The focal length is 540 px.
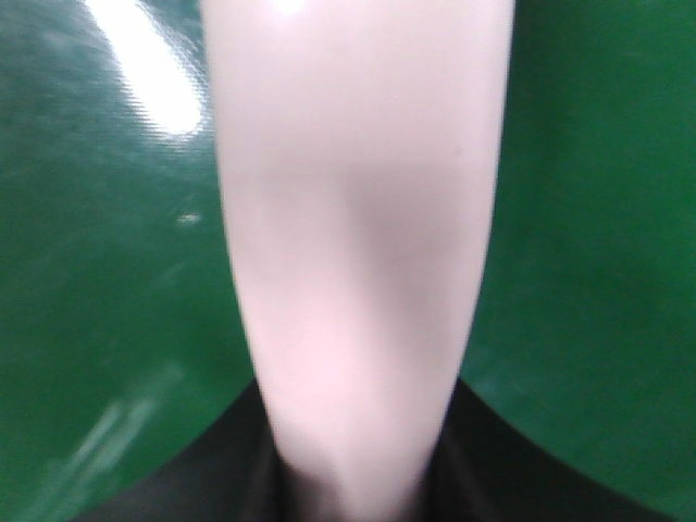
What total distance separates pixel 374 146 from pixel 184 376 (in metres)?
0.138

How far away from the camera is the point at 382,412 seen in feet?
0.272

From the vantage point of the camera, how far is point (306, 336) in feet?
0.264

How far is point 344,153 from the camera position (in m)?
0.072

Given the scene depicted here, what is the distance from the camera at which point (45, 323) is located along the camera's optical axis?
0.176 metres

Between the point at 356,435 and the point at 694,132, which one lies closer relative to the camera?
the point at 356,435

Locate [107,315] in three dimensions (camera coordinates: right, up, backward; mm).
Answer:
(-79, -24, -176)

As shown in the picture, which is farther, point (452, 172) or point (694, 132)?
point (694, 132)

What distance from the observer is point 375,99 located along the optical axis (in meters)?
0.070

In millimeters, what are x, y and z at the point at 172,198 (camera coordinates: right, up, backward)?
(-54, 14, -166)

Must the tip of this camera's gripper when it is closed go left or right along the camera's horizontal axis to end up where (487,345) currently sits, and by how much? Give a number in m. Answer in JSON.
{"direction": "right", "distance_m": 0.047}

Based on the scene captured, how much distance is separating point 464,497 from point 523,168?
0.124m

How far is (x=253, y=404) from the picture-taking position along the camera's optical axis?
0.291 feet

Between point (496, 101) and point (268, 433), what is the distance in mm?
60

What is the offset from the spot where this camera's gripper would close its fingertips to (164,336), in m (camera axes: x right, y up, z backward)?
(-0.061, -0.001, -0.058)

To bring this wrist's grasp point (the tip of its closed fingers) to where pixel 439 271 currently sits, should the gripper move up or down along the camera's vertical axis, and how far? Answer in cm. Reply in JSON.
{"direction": "up", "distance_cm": 2.6}

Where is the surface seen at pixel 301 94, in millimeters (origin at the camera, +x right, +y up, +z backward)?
(-6, 20, -70)

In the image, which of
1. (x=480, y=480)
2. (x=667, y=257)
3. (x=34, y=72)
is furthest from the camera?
(x=667, y=257)

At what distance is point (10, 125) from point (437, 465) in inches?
6.07

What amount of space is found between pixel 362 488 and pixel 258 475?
0.023 metres

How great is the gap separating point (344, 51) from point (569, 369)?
0.513ft

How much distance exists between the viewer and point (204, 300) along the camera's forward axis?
0.175 m

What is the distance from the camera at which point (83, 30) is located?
0.502 feet

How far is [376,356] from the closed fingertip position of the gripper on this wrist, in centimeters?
4.3

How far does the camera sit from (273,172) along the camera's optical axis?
0.075 meters

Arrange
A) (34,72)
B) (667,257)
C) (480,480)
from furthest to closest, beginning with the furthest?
(667,257), (34,72), (480,480)

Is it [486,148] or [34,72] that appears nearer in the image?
[486,148]
